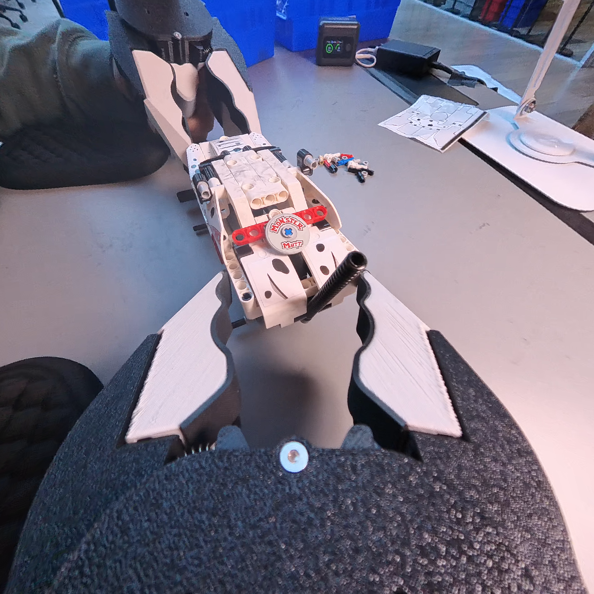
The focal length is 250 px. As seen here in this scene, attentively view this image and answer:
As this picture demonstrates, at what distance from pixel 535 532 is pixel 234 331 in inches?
6.73

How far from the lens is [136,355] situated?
0.08 meters

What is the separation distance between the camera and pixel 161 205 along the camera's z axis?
264 millimetres

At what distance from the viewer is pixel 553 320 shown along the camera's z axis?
198 millimetres

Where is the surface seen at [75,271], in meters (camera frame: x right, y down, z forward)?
(-0.192, -0.022, 0.216)

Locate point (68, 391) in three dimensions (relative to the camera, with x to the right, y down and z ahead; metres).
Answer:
(-0.135, 0.056, 0.147)

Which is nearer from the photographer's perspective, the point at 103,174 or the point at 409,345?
the point at 409,345

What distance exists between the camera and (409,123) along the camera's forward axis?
0.37 metres

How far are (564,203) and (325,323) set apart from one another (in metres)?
0.30

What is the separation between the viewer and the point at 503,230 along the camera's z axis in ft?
0.83

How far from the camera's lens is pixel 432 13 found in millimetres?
3637

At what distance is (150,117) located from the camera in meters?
0.20

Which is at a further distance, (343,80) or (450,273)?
(343,80)

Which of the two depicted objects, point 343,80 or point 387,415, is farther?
point 343,80

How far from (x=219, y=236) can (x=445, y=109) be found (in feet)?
1.42

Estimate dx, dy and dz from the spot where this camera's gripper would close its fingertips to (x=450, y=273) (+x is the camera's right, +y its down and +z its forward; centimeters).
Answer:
(13.7, -0.7, 7.0)

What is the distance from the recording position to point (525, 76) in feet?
7.71

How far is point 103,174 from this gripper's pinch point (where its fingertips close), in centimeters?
27.3

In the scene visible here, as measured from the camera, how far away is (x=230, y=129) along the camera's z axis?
0.25m

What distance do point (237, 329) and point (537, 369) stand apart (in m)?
0.22

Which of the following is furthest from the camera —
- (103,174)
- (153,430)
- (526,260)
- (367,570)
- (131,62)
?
(103,174)

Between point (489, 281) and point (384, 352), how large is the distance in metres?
0.20

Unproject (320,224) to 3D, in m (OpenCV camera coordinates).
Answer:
(0.015, -0.044, 0.152)

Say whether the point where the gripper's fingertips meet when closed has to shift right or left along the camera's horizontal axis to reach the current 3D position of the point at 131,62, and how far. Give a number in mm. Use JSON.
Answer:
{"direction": "left", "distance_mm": 125}

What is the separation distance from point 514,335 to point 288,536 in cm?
22.4

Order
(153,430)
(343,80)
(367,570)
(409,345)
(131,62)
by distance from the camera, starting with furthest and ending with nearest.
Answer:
1. (343,80)
2. (131,62)
3. (409,345)
4. (153,430)
5. (367,570)

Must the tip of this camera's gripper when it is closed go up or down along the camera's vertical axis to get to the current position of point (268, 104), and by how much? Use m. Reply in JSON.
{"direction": "up", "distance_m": 0.294}
